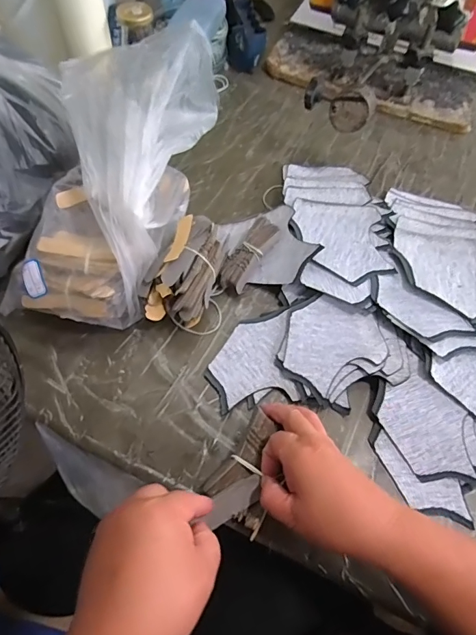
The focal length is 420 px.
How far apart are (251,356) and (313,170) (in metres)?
0.30

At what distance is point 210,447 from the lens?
40.5 cm

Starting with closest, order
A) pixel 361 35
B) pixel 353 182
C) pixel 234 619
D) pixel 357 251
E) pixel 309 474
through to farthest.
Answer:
pixel 309 474 < pixel 234 619 < pixel 357 251 < pixel 353 182 < pixel 361 35

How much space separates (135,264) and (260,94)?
0.43 meters

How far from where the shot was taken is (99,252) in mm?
427

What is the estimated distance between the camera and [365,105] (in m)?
0.50

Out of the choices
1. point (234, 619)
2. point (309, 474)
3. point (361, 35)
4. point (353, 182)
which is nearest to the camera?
point (309, 474)

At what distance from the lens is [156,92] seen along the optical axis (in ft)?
1.26

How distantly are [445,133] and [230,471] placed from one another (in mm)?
601

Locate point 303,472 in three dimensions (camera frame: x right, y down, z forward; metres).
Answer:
(0.050, 0.119, 0.323)

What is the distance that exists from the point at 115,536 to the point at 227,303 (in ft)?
0.93

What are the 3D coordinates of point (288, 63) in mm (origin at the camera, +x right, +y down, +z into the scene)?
(85, -422, 699)

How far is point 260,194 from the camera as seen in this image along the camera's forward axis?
22.79 inches

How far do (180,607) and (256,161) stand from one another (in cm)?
54.4

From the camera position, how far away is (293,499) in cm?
32.4

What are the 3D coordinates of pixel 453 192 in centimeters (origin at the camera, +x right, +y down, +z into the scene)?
(30.3, -17.6, 59.0)

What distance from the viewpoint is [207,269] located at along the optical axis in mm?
451

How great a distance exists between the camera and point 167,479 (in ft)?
1.27

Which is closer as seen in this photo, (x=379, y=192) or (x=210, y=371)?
(x=210, y=371)

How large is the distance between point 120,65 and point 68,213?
14.9 cm

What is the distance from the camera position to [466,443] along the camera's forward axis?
0.40m

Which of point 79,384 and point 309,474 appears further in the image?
point 79,384

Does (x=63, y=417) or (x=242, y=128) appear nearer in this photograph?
(x=63, y=417)
